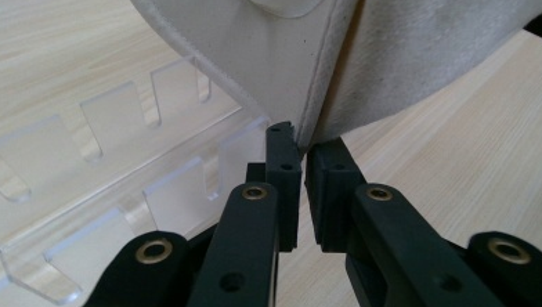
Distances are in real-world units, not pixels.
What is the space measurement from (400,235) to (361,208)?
0.013 metres

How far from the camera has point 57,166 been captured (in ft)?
0.539

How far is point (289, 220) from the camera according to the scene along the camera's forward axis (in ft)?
0.282

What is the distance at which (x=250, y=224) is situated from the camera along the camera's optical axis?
0.215 feet

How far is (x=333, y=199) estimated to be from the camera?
8.6cm

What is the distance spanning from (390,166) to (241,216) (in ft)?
0.606

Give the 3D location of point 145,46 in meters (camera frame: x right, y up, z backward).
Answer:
(-0.119, 0.102, -0.286)

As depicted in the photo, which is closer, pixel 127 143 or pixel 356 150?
pixel 127 143

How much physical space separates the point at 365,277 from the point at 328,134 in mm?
45

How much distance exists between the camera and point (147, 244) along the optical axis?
0.207ft

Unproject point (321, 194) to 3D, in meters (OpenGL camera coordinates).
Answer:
(0.015, -0.012, -0.086)

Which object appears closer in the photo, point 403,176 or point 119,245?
point 119,245

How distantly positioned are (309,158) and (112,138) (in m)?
0.126

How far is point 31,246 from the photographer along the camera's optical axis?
175 millimetres

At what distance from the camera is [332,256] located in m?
0.184

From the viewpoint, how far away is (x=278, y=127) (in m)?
0.117
